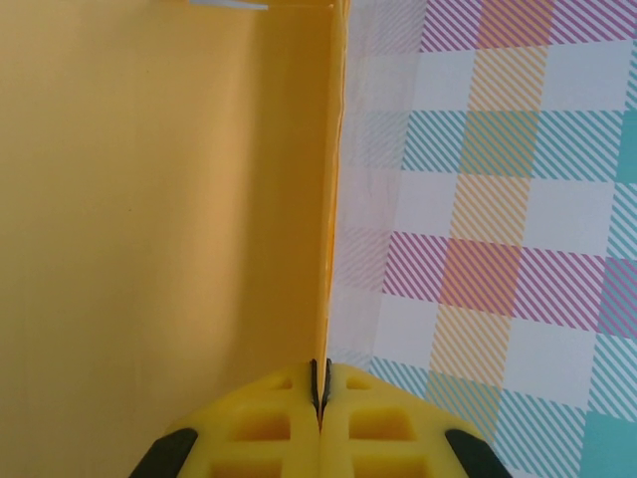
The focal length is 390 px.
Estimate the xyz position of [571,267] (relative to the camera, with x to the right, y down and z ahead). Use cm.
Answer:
(30.7, 3.2, 46.1)

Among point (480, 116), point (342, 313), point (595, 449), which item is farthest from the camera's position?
point (480, 116)

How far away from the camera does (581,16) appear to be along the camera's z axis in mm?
487

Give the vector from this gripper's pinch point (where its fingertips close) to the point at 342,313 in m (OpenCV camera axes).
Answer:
(0.028, 0.040, 0.311)

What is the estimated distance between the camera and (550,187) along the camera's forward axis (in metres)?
0.479

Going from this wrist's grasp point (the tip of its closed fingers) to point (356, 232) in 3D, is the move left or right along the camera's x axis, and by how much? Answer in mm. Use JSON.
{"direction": "right", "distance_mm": 44}

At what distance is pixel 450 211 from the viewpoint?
52.2 cm

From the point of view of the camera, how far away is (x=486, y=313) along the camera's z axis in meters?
0.492

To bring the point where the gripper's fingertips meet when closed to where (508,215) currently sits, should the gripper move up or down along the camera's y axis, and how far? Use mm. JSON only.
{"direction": "up", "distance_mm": 67}

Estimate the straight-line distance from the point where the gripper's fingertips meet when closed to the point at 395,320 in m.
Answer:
0.460

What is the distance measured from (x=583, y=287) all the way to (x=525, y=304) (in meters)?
0.066

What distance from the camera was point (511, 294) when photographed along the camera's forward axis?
0.483 meters

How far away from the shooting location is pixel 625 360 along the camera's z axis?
0.432 metres

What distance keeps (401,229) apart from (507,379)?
0.751 feet

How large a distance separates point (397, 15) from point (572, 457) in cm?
54.3

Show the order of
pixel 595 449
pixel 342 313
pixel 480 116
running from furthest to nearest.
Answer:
pixel 480 116 > pixel 595 449 > pixel 342 313

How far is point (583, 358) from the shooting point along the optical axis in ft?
1.466

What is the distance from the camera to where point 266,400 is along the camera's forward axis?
7.2 cm

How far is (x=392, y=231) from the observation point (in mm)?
548

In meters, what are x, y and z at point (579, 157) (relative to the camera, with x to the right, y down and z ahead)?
(0.323, -0.100, 0.471)

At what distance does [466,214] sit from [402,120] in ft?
0.495

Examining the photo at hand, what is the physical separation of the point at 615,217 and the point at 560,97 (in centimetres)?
16.3

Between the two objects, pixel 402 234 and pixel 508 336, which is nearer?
pixel 508 336

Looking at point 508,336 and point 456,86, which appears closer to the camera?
point 508,336

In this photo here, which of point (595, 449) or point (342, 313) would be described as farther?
point (595, 449)

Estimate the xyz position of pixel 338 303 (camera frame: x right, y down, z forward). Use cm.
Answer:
(2.5, 6.3, 39.1)

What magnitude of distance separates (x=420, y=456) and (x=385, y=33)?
1.456 ft
